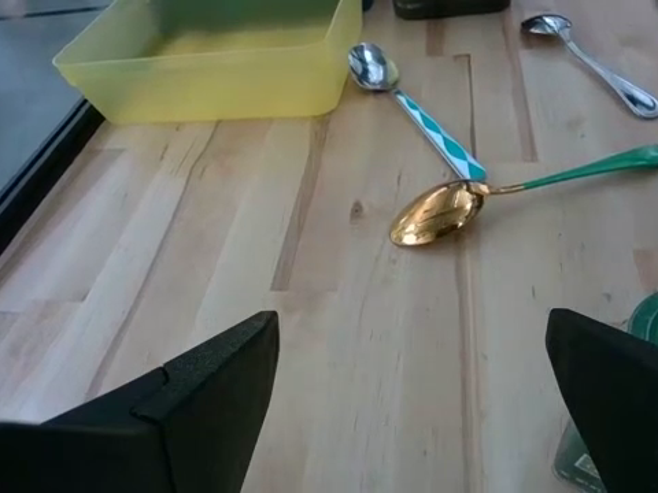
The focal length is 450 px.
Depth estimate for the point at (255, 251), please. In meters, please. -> 0.309
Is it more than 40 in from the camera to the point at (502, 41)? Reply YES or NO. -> NO
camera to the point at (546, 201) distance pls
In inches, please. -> 11.0
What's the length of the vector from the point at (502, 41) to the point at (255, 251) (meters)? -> 0.308
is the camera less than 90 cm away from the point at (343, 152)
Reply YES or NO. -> YES
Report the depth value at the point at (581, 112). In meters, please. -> 0.325
